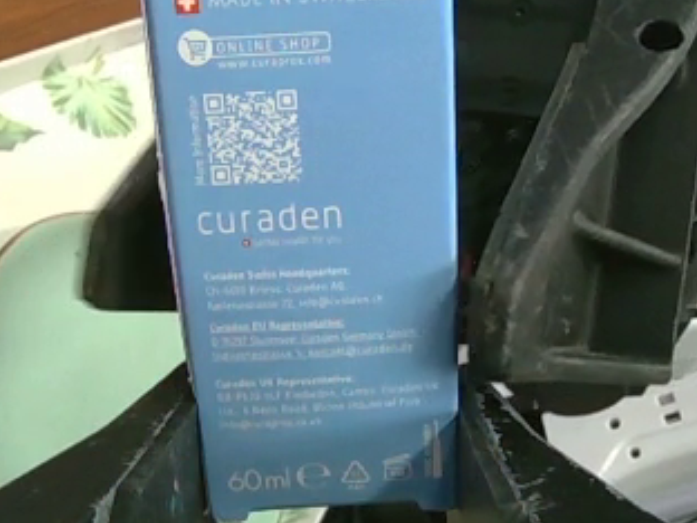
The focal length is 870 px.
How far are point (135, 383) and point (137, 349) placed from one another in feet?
0.063

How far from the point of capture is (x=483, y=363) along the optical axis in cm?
10.9

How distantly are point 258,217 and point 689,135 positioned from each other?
0.098 m

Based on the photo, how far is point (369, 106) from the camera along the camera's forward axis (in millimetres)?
107

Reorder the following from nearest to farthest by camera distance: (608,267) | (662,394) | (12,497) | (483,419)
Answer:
1. (12,497)
2. (483,419)
3. (608,267)
4. (662,394)

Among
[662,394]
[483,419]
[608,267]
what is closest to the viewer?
[483,419]

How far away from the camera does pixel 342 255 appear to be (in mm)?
113

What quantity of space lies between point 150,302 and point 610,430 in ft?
1.171

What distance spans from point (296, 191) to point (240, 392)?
1.14 inches

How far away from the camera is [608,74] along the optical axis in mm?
145

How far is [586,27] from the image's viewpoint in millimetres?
182

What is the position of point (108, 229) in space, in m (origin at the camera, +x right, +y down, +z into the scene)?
(-0.036, -0.005, 0.133)

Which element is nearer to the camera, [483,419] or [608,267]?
[483,419]

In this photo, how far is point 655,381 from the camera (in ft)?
0.517

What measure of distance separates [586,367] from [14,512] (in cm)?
8.7

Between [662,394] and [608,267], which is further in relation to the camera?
[662,394]

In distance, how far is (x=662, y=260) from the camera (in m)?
0.162

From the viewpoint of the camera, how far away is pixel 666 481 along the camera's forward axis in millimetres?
448

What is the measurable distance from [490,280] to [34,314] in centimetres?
34.2

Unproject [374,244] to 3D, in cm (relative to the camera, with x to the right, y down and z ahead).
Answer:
(0.3, -0.2, 11.2)

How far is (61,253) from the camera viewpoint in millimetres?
432

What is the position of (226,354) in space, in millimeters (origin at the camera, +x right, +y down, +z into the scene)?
(-16, 12, 118)

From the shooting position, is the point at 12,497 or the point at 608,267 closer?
the point at 12,497
